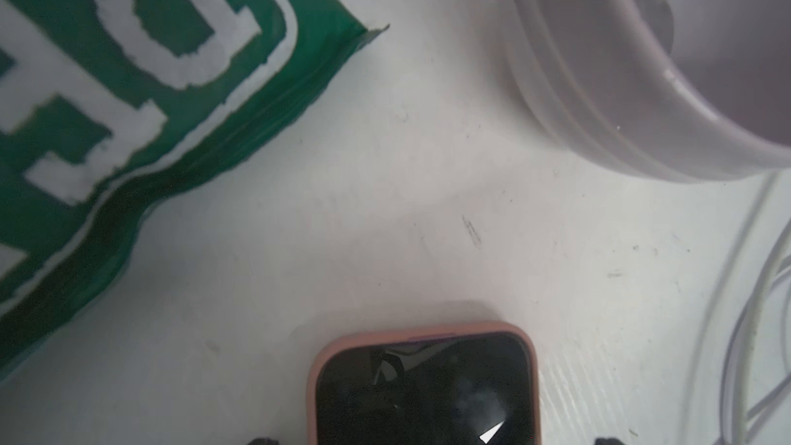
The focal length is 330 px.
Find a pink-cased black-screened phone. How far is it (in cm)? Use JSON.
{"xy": [424, 403], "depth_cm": 10.0}
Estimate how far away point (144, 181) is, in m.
0.070
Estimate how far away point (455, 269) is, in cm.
11.4
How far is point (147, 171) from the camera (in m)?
0.069
